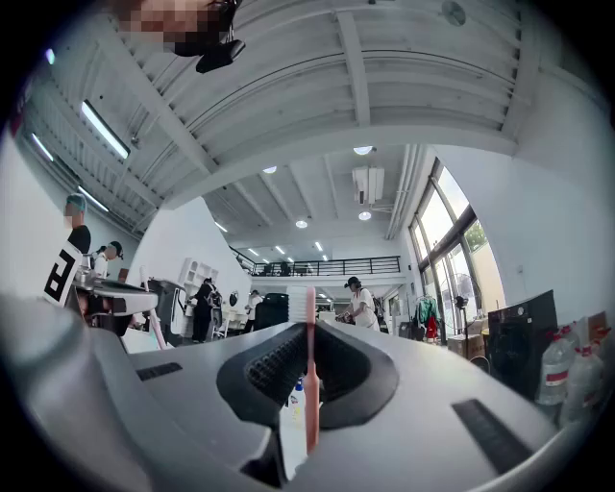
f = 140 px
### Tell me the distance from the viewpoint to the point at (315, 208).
about 7.55 meters

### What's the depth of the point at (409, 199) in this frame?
about 4.53 meters

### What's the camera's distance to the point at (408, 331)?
about 3.96 meters

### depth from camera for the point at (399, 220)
about 5.71 meters

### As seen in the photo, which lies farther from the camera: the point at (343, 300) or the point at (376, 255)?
the point at (343, 300)

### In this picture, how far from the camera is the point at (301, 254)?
about 8.38 meters

